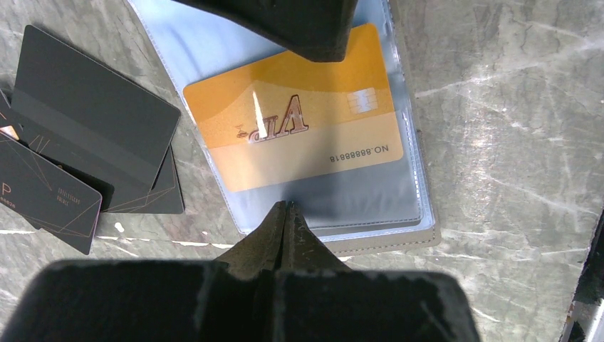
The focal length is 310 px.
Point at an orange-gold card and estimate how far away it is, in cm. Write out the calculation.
Pixel: (294, 115)
Opposite edges: (209, 150), (389, 89)
Size in the image = √((389 − 209)² + (150 − 89)²) = 190 px
True size ≈ 8.5 cm
Depth = focal length × true size ÷ size in the image = 310 × 8.5 ÷ 190 = 13.9 cm
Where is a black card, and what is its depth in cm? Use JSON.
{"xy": [110, 122], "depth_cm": 16.1}
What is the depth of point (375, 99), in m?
0.12
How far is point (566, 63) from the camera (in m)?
0.11
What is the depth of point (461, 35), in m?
0.12
